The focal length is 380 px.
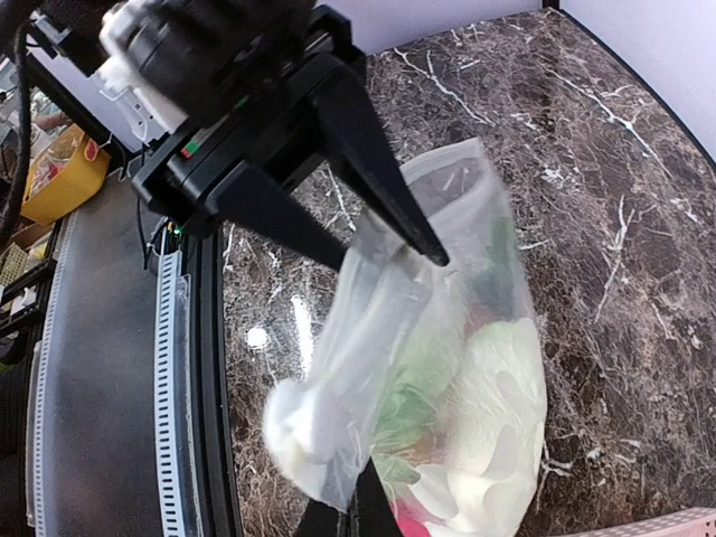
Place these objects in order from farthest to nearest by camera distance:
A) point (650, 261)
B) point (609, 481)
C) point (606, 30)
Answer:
point (606, 30)
point (650, 261)
point (609, 481)

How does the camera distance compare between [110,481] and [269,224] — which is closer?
[269,224]

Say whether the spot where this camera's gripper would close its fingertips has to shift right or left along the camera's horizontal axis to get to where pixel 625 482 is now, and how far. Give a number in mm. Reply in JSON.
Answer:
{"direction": "right", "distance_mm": 262}

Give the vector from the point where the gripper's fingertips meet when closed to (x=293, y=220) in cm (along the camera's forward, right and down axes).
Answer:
(3.8, -1.9, -6.9)

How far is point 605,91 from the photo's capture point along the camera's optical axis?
0.45 m

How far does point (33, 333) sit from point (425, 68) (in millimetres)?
965

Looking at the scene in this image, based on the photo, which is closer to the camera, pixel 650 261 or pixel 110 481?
pixel 650 261

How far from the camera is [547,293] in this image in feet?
1.20

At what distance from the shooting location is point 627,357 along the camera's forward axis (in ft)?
1.01

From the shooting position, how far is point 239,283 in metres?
0.50

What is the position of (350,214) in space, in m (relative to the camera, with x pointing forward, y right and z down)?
(0.493, 0.004, -0.071)

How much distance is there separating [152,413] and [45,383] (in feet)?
1.12

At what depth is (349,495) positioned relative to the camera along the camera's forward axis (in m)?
0.07

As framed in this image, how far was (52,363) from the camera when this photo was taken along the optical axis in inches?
22.96

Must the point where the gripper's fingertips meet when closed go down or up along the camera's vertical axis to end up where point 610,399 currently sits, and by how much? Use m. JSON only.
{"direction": "down", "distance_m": 0.074}

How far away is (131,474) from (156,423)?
0.302ft

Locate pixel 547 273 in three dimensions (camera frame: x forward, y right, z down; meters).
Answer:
(0.375, 0.215, 0.004)

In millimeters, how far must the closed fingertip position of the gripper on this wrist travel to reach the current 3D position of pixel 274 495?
341

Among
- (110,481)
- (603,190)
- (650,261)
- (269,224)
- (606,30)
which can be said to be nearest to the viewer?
(269,224)

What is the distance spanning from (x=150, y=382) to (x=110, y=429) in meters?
0.12

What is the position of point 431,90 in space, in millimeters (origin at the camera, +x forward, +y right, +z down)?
(552, 132, -283)

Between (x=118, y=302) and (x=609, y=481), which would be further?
(x=118, y=302)

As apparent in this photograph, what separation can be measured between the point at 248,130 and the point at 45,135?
1.40 metres

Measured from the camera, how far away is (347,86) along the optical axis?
0.399 feet

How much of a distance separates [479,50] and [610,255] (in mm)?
422

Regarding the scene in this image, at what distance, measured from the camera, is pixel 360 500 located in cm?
6.8

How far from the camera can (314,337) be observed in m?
0.43
